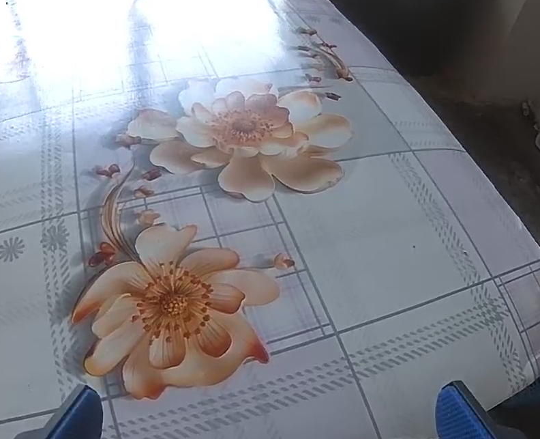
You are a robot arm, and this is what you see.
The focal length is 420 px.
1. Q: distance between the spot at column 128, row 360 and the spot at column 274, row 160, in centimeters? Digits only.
13.3
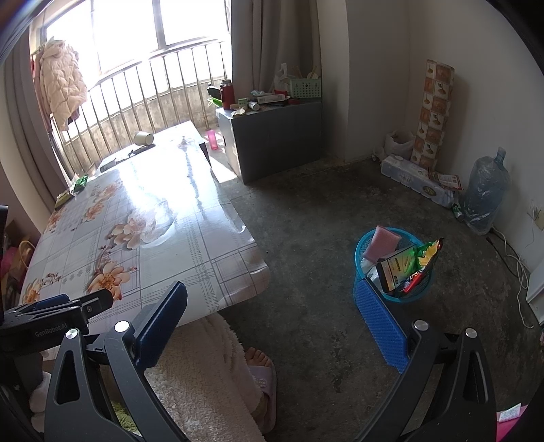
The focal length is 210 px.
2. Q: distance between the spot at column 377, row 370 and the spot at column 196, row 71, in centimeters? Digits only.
260.5
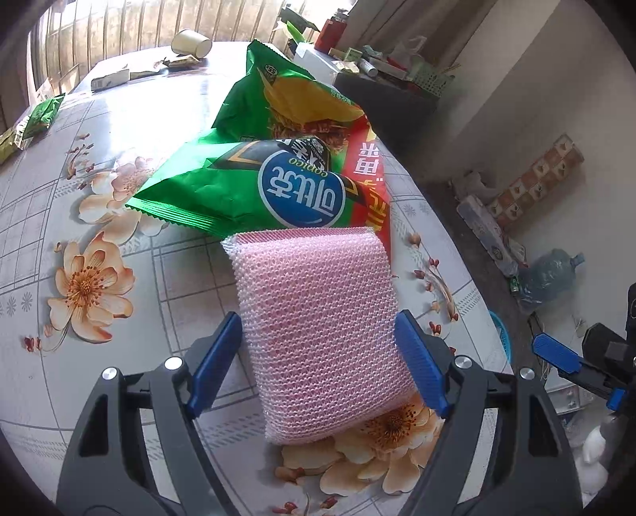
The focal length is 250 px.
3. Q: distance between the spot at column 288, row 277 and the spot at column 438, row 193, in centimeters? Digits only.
130.7
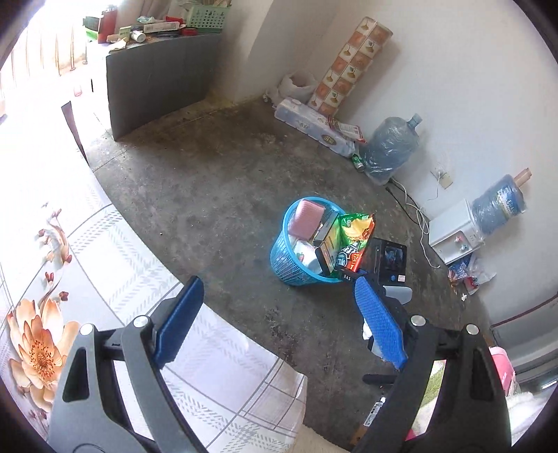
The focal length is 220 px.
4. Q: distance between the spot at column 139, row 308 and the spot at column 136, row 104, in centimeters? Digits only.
89.7
